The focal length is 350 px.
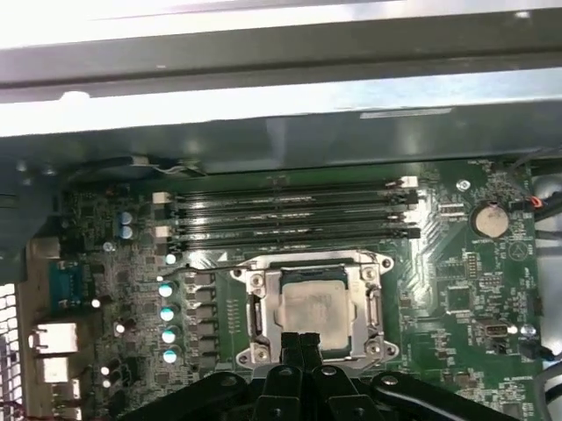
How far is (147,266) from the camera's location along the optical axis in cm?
22.3

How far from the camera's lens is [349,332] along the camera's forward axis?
21.4 centimetres

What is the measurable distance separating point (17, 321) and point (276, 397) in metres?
0.17

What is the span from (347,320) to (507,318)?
0.10 metres

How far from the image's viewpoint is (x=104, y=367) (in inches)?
8.31

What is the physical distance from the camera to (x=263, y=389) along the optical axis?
4.10 inches

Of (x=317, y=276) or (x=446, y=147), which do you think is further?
(x=317, y=276)

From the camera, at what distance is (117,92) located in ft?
0.24

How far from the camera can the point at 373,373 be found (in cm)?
22.0

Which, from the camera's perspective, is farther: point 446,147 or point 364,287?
point 364,287

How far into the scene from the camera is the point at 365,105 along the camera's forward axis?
0.07 m

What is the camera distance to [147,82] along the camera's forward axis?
0.239 feet

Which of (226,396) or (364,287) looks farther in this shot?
(364,287)

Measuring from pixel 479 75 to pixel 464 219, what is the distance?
16.9 centimetres

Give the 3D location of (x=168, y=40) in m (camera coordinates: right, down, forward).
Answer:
(-0.023, -0.036, 0.072)

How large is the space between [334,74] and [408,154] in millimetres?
144

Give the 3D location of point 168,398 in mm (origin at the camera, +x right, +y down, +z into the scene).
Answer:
(-32, 53, 99)

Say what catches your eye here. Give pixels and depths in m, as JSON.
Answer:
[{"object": "cpu cover", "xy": [257, 307], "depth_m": 0.217}]
